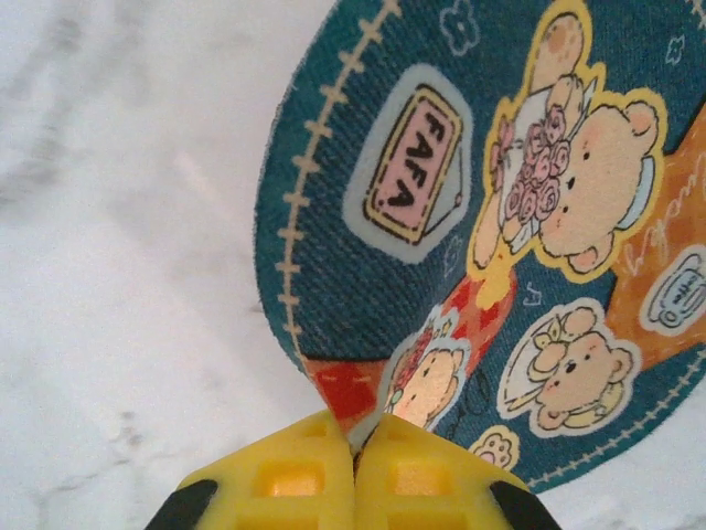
[request] Looking at this photo, what's the depth of the spot at (x=126, y=339)? [millimetres] Format: JSON
[reply] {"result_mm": 154}
[request] Looking at this photo, what's the depth of the spot at (x=121, y=200)? [millimetres] Format: JSON
[reply] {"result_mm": 144}
[request] Looking at this photo, what's the depth of the spot at (x=660, y=288)? [millimetres] Format: JSON
[reply] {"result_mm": 136}
[request] Looking at this photo, what's the depth of the spot at (x=239, y=123)? [millimetres] Format: JSON
[reply] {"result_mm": 138}
[request] Looking at this photo, what's the depth of the spot at (x=85, y=93)? [millimetres] Format: JSON
[reply] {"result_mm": 136}
[request] Looking at this photo, what's the depth of the spot at (x=116, y=290)? [millimetres] Format: JSON
[reply] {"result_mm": 150}
[request] What depth does the camera see the spot at (x=556, y=366) at? [millimetres] Format: JSON
[reply] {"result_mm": 141}
[request] Q: distance between the spot at (x=239, y=123) and the spot at (x=556, y=366)? [millimetres] Format: JSON
[reply] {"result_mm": 129}
